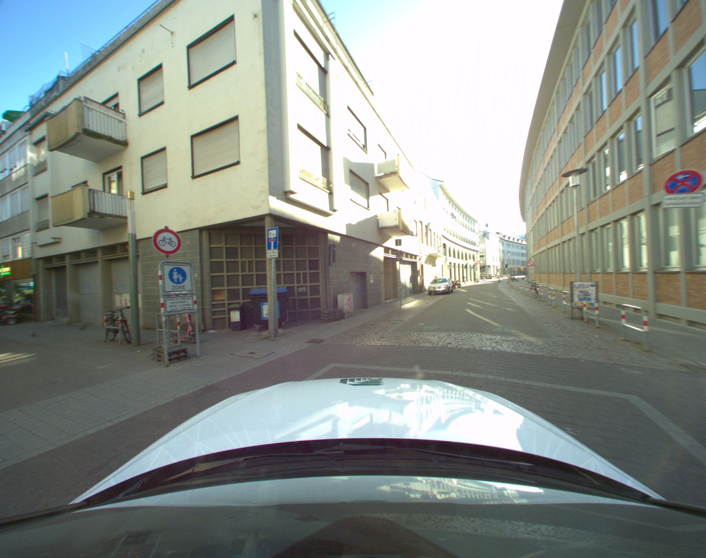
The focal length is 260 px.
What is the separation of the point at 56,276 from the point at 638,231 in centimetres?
2879

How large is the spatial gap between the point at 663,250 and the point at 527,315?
13.0ft

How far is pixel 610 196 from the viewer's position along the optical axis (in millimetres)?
10375

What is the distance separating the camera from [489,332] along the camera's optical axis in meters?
6.85

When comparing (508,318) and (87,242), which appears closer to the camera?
(508,318)

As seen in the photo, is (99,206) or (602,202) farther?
(602,202)

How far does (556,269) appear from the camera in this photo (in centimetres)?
1939

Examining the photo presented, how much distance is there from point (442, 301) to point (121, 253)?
16.3 m

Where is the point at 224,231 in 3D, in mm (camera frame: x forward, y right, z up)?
(9603, -4841, 1657)

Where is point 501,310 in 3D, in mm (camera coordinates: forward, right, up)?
(10852, 5917, -1340)

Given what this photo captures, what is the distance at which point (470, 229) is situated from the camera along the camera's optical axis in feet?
211

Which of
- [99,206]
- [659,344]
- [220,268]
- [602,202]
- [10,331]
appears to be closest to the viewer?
[659,344]

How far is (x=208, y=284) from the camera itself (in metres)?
9.37

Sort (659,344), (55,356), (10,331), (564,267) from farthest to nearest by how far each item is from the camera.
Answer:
(564,267), (10,331), (55,356), (659,344)

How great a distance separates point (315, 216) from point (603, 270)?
12.5 m

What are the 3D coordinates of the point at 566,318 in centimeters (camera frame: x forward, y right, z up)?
(871, 688, -135)

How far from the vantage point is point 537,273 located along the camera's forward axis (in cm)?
2919

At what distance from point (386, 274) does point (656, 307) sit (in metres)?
13.5

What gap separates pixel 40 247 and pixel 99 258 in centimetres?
694

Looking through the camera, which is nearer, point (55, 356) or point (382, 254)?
point (55, 356)

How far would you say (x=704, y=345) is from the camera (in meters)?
5.21

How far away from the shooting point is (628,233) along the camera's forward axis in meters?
9.24

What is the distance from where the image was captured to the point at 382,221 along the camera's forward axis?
51.3 ft
